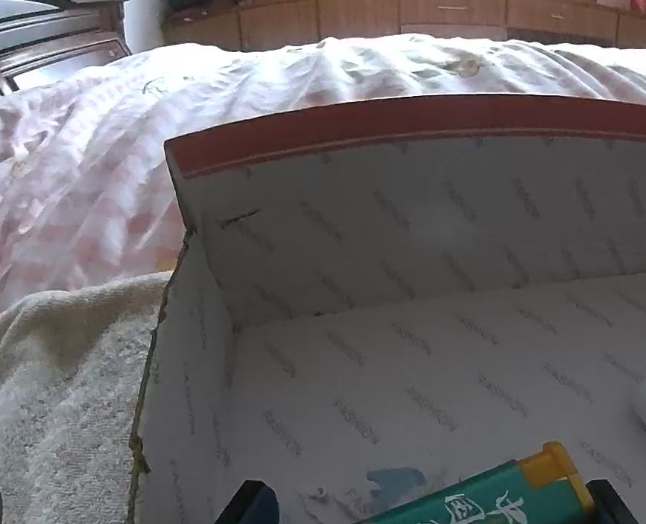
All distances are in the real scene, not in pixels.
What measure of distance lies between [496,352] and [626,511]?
0.10 m

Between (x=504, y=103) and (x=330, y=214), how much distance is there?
0.07 meters

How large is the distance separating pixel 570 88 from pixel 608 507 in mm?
403

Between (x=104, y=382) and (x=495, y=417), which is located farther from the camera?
(x=104, y=382)

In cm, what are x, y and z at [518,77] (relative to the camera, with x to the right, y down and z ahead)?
(17.3, -18.7, 39.0)

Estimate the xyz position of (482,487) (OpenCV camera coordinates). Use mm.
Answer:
(35, 51, 90)

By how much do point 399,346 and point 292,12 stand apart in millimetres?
2257

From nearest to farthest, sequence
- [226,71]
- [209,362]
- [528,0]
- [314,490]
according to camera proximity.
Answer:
[314,490]
[209,362]
[226,71]
[528,0]

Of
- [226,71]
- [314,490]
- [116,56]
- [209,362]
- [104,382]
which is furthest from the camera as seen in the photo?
[116,56]

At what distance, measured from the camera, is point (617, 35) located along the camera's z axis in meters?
1.86

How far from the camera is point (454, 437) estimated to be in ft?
0.46

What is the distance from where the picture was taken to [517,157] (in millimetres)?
154

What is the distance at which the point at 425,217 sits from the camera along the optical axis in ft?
0.56

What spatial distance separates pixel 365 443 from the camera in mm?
145

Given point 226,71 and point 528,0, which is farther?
point 528,0

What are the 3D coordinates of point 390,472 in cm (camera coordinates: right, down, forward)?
(2.0, 6.5, 13.0)

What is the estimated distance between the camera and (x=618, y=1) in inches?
80.14

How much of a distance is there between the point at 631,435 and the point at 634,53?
54.81 inches

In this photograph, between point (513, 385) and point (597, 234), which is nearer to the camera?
point (513, 385)

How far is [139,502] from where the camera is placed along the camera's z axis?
9.0cm

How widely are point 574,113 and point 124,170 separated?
326 mm

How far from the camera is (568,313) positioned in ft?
0.57

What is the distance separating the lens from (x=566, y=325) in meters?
0.17
